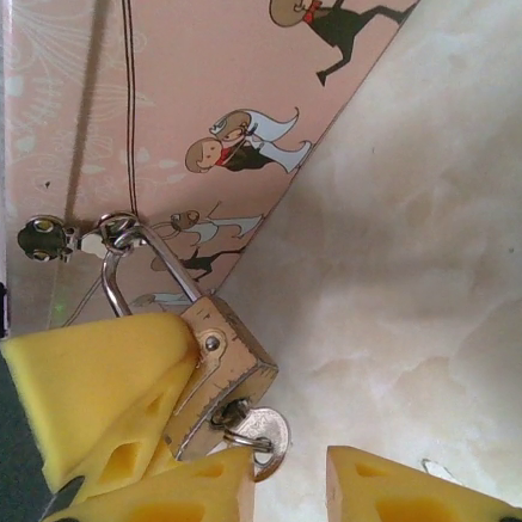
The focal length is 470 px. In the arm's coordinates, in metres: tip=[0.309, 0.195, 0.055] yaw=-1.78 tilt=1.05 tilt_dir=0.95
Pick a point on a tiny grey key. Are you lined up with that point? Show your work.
Tiny grey key: at (263, 440)
Spot straight below the gripper: (439, 424)
Offset right in the image ≈ -0.010 m
Offset up in the image ≈ 0.003 m
Image right, in the arm's axes = (cos(yaw), sin(yaw)) = (cos(-1.78), sin(-1.78)) = (-0.208, -0.978)
Image up, in the arm's axes = (-sin(yaw), cos(yaw)) = (0.978, -0.208)
Move = offset right · image right + offset up · image up = -0.010 · (-0.208, -0.978) + 0.003 · (0.978, -0.208) = (0.005, 0.009) m
Target = tip + move = (0.309, 0.195) + (0.005, 0.009) = (0.314, 0.204) m
Distance to move = √(0.005² + 0.009²) = 0.010 m
Lined up (within 0.02 m)? 0.010 < 0.02, so yes
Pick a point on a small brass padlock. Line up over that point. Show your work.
Small brass padlock: at (223, 357)
Spot straight below the gripper: (439, 424)
Offset right in the image ≈ -0.017 m
Offset up in the image ≈ 0.020 m
Image right, in the arm's axes = (cos(yaw), sin(yaw)) = (cos(-1.78), sin(-1.78)) = (-0.208, -0.978)
Image up, in the arm's axes = (-sin(yaw), cos(yaw)) = (0.978, -0.208)
Move = offset right · image right + offset up · image up = -0.017 · (-0.208, -0.978) + 0.020 · (0.978, -0.208) = (0.023, 0.012) m
Target = tip + move = (0.309, 0.195) + (0.023, 0.012) = (0.332, 0.207) m
Distance to move = √(0.023² + 0.012²) = 0.026 m
Lined up to begin with (within 0.02 m)? 0.026 ≥ 0.02, so no
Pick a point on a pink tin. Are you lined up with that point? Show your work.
Pink tin: at (204, 72)
Spot straight below the gripper: (439, 424)
Offset right in the image ≈ -0.031 m
Offset up in the image ≈ 0.085 m
Image right, in the arm's axes = (cos(yaw), sin(yaw)) = (cos(-1.78), sin(-1.78)) = (-0.208, -0.978)
Image up, in the arm's axes = (-sin(yaw), cos(yaw)) = (0.978, -0.208)
Move = offset right · image right + offset up · image up = -0.031 · (-0.208, -0.978) + 0.085 · (0.978, -0.208) = (0.090, 0.013) m
Target = tip + move = (0.309, 0.195) + (0.090, 0.013) = (0.399, 0.208) m
Distance to move = √(0.090² + 0.013²) = 0.091 m
Lined up (within 0.02 m)? 0.091 ≥ 0.02, so no
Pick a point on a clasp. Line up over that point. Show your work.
Clasp: at (49, 235)
Spot straight below the gripper: (439, 424)
Offset right in the image ≈ -0.082 m
Offset up in the image ≈ 0.048 m
Image right, in the arm's axes = (cos(yaw), sin(yaw)) = (cos(-1.78), sin(-1.78)) = (-0.208, -0.978)
Image up, in the arm's axes = (-sin(yaw), cos(yaw)) = (0.978, -0.208)
Move = offset right · image right + offset up · image up = -0.082 · (-0.208, -0.978) + 0.048 · (0.978, -0.208) = (0.064, 0.070) m
Target = tip + move = (0.309, 0.195) + (0.064, 0.070) = (0.373, 0.265) m
Distance to move = √(0.064² + 0.070²) = 0.095 m
Lined up to begin with (within 0.02 m)? 0.095 ≥ 0.02, so no
